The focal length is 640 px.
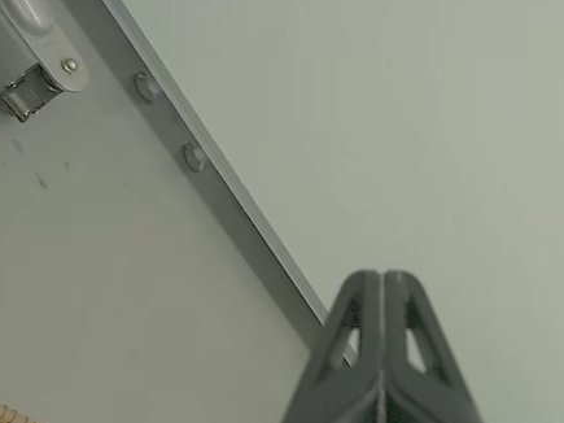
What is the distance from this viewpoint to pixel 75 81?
620 millimetres

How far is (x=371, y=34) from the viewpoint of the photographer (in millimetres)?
630

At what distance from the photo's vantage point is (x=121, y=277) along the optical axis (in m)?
0.69

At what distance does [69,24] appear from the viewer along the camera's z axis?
0.74 m

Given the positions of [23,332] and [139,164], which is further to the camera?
[139,164]

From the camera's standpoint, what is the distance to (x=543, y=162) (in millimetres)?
640

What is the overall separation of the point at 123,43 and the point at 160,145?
0.13 metres

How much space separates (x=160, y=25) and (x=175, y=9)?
2.7 centimetres

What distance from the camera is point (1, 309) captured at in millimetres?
568

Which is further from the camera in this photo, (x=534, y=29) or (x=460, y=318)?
(x=460, y=318)

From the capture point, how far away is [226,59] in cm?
69.4

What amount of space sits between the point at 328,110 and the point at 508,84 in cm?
19.0

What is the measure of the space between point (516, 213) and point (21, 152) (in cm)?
51.6

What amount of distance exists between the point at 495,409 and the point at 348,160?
421 mm

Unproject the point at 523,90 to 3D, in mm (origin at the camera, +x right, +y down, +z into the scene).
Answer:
(241, -122, 609)

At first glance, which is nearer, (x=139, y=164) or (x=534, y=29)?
(x=534, y=29)

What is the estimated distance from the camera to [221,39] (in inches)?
26.90

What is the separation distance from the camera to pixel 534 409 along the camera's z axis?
820 mm

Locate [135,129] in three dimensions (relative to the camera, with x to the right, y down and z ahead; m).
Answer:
(-0.170, -0.097, 0.781)

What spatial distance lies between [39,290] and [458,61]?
1.492 ft

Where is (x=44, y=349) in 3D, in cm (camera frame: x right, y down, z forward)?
(-21.2, 12.6, 58.8)
